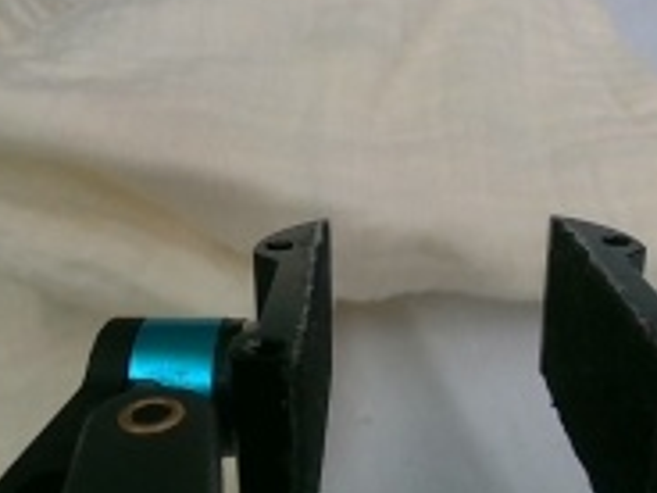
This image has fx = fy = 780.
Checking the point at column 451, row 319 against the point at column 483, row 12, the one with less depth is the point at column 451, row 319.
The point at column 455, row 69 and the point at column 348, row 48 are 2.6 centimetres apart.
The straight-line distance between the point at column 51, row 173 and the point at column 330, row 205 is 5.2 centimetres.
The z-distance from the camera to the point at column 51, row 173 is 14.6 centimetres.
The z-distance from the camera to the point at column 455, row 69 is 18.5 centimetres.
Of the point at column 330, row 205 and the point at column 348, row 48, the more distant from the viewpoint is the point at column 348, row 48.
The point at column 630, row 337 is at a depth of 7.6 centimetres.
